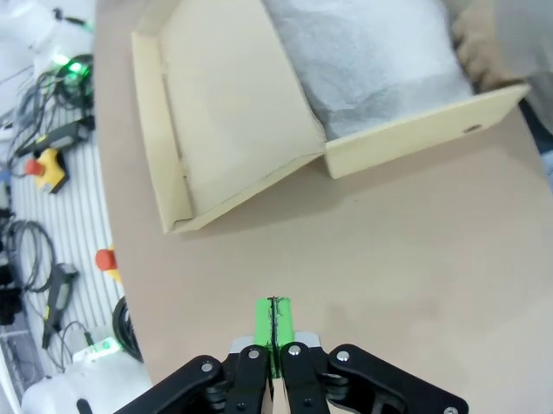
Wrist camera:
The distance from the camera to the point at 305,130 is 251 mm.
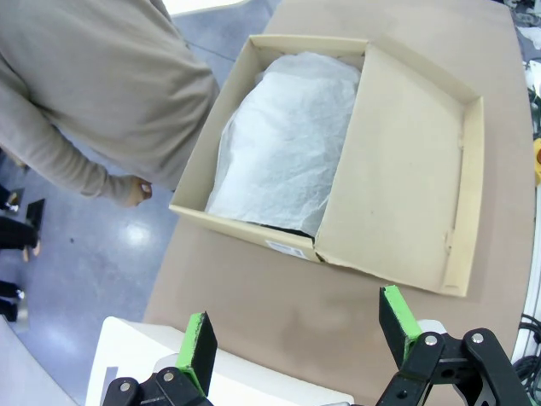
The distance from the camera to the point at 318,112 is 440 mm.
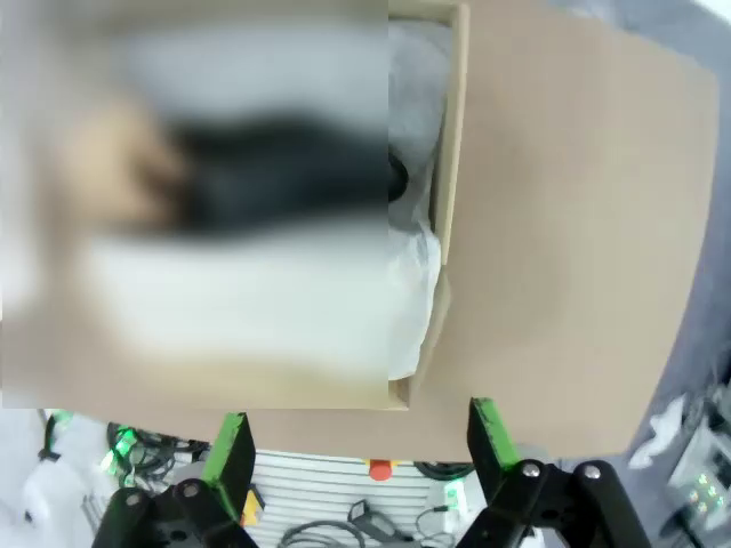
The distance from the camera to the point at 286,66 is 312 mm.
